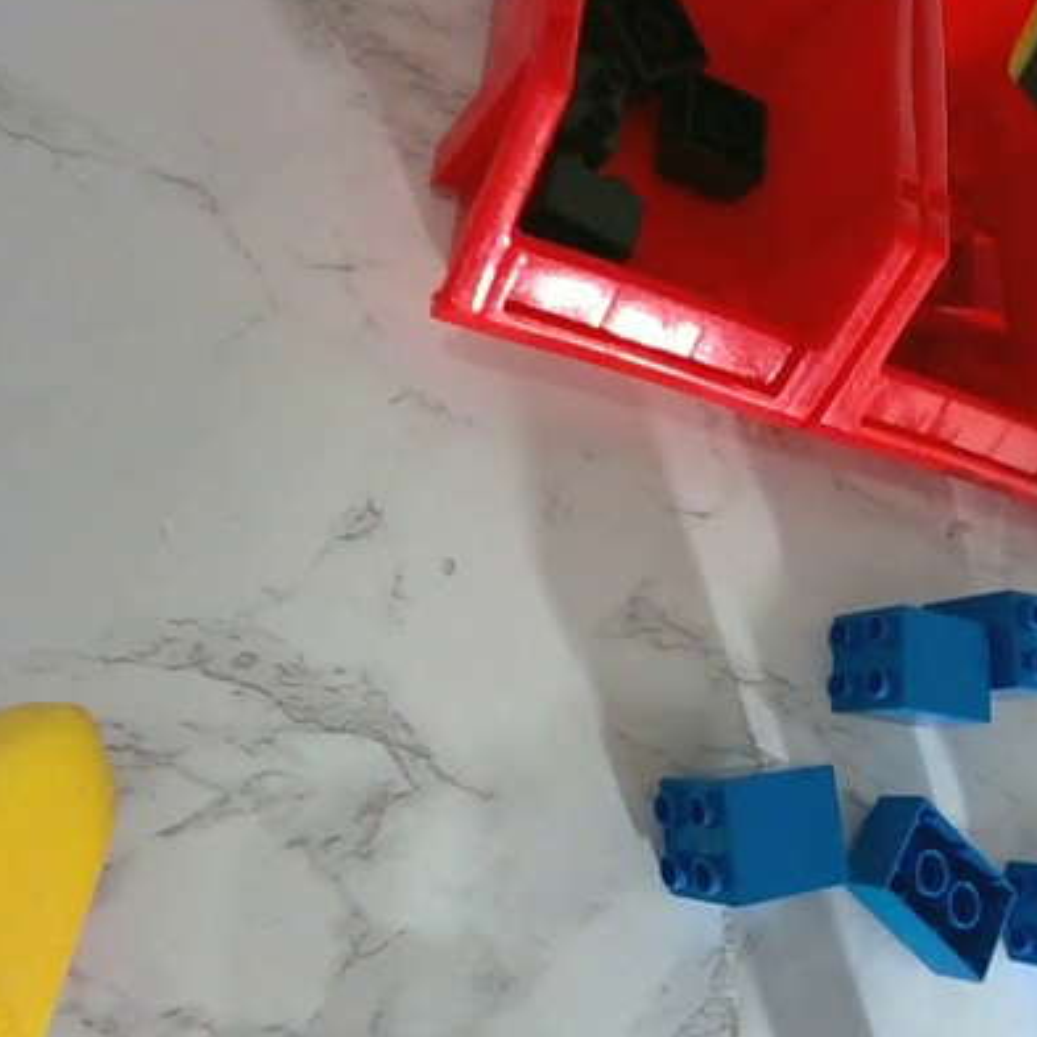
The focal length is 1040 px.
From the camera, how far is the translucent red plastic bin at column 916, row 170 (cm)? about 29.7 cm
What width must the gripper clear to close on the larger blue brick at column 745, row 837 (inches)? about 1.2 in
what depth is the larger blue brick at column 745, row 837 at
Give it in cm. about 26.6 cm
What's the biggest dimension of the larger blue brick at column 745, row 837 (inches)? about 1.9 in
